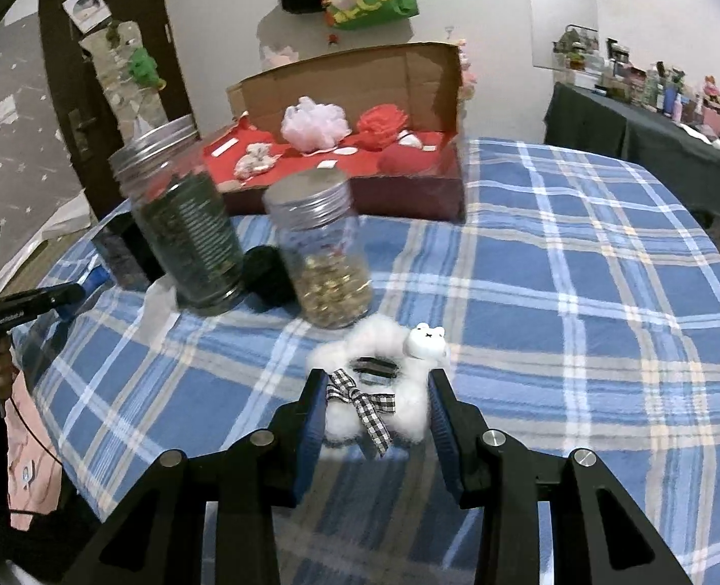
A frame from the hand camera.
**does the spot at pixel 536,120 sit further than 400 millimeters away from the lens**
Yes.

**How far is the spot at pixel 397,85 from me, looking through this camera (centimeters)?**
Around 37.0 centimeters.

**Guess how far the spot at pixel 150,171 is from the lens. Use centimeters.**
Around 13.0 centimeters.

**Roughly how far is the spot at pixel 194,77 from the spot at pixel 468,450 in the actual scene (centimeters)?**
Around 195.3 centimeters.

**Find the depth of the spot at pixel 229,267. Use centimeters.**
Around 18.9 centimeters.

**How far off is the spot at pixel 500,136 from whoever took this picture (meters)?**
Around 1.118 meters.

